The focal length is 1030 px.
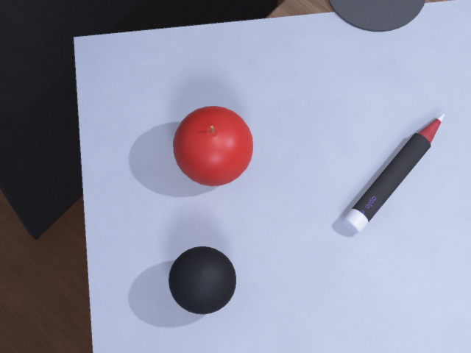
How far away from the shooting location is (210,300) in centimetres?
83.6

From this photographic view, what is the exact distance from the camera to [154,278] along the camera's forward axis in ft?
2.918

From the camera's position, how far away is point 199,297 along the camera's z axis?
834 mm

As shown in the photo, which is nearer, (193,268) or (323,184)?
(193,268)

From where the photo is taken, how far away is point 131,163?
92.7 centimetres

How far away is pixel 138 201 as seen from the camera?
0.914 meters

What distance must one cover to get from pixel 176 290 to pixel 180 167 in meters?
0.111

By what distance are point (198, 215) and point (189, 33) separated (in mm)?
181

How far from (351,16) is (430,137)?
144 millimetres

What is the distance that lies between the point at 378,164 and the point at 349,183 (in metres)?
0.033

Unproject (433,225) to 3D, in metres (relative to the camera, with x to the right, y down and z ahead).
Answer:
(0.175, 0.043, 0.906)

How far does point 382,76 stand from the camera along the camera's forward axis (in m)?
0.957

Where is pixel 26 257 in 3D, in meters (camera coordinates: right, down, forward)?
(-0.363, 0.140, 1.788)

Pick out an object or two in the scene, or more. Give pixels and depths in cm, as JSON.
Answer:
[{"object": "ball", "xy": [202, 280], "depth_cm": 83.1}]

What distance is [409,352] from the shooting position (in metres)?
0.867

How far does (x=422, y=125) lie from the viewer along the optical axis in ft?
3.082

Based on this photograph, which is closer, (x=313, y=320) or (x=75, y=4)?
(x=313, y=320)

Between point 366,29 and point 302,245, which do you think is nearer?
point 302,245
